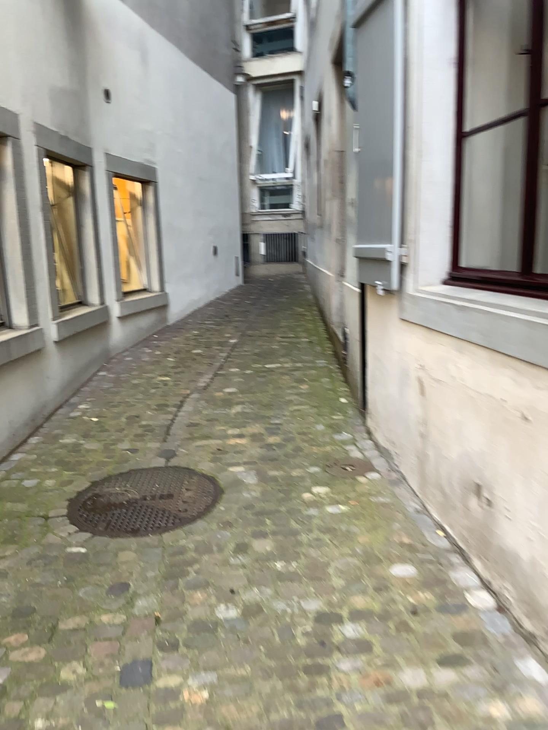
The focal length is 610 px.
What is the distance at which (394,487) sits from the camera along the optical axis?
301 cm

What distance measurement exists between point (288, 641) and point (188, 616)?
1.21 feet

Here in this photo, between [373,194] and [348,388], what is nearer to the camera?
[373,194]

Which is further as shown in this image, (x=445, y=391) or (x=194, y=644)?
(x=445, y=391)

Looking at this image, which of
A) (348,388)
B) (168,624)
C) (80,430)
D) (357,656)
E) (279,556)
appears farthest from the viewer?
(348,388)

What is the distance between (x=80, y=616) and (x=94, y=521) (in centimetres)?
67

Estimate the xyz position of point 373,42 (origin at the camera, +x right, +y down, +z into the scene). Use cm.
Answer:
(48, -148, 287)

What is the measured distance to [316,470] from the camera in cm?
324

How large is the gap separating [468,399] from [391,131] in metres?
1.37

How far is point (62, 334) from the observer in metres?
4.28

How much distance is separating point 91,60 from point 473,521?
454 cm

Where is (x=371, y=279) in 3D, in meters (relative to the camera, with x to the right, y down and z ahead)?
(0.51, -0.41, 3.19)

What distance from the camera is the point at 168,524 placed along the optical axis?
8.95 feet

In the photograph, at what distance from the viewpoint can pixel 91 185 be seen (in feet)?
16.0

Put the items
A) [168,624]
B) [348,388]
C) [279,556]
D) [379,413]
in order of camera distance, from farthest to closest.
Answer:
[348,388] > [379,413] > [279,556] > [168,624]

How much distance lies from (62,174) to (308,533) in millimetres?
3295

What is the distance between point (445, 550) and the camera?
2439 mm

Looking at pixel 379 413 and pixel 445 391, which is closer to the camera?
pixel 445 391

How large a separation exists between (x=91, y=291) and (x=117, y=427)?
4.78 ft

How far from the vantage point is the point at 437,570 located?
2.31 m

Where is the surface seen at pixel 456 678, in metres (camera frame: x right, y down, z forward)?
(0.54, 0.94, 1.79)

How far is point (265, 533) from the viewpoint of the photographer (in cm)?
262

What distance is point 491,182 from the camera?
2771 mm
